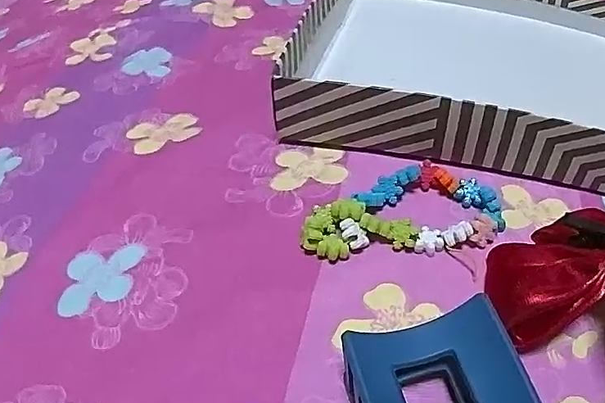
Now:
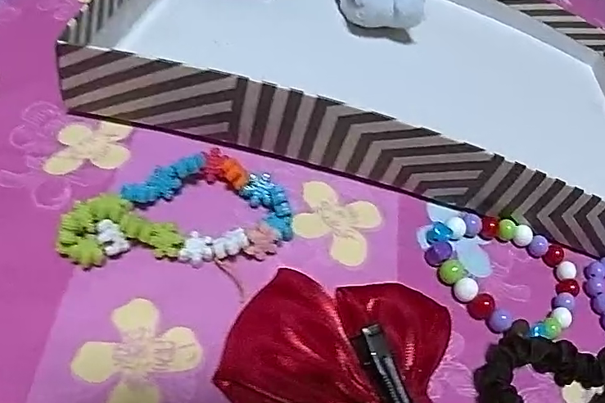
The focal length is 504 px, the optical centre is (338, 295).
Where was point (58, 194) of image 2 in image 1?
[292, 205]
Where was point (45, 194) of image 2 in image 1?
[278, 205]
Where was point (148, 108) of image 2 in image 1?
[359, 132]
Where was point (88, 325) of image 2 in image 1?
[343, 307]
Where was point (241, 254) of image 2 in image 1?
[467, 242]
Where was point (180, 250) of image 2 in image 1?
[416, 241]
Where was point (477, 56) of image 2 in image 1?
out of view
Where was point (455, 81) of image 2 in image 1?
[597, 96]
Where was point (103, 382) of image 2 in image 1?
hidden
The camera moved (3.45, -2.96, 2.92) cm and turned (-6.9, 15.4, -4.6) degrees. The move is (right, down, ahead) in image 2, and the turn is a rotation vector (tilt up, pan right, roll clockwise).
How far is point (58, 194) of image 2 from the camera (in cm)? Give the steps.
Same point in image 1: (292, 205)
Lens distortion: too large to triangulate
Depth by eye: about 16.9 cm
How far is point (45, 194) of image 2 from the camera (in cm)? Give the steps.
Same point in image 1: (278, 205)
Lens distortion: too large to triangulate
Depth by eye: about 16.7 cm
